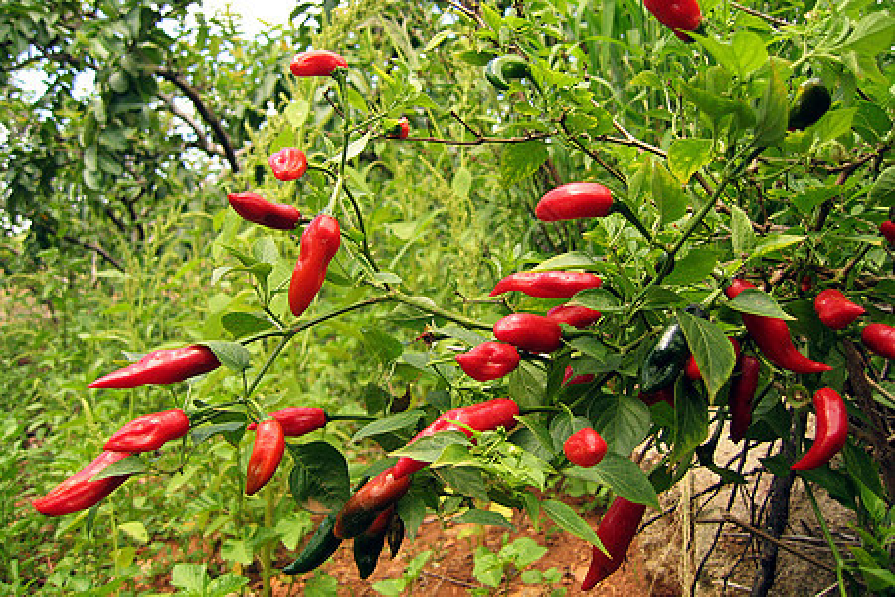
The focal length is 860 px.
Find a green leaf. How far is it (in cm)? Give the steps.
Position in the image: (709, 351)
Opposite edges: (687, 313), (722, 385)
Apparent size = sqrt((722 - 687)^2 + (385 - 313)^2) = 80 px
True size: about 3.2 cm
Depth = focal length * true size / apparent size = 860 * 3.2 / 80 = 34.4 cm
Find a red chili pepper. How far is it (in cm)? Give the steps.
Position in the image: (162, 369)
Opposite edges: (88, 387), (215, 357)
Apparent size = sqrt((215 - 88)^2 + (387 - 357)^2) = 130 px
True size: about 5.9 cm
Depth = focal length * true size / apparent size = 860 * 5.9 / 130 = 39.0 cm
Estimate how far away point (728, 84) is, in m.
0.34
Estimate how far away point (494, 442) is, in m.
0.35
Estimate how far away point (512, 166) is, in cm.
50.4
